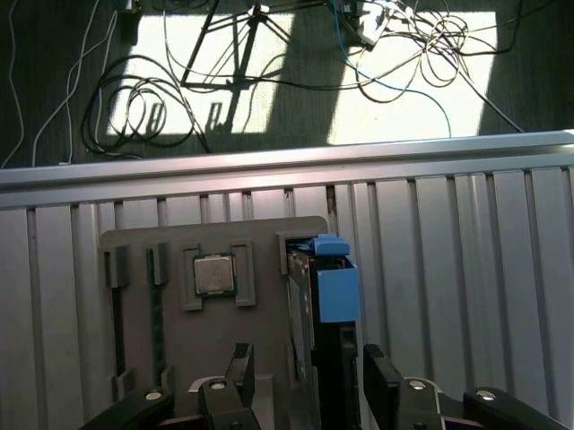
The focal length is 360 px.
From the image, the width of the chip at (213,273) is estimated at 35 mm.
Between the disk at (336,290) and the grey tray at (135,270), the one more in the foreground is the disk.
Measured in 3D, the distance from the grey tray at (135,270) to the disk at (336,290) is 213 mm.
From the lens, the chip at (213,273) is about 312 mm away.
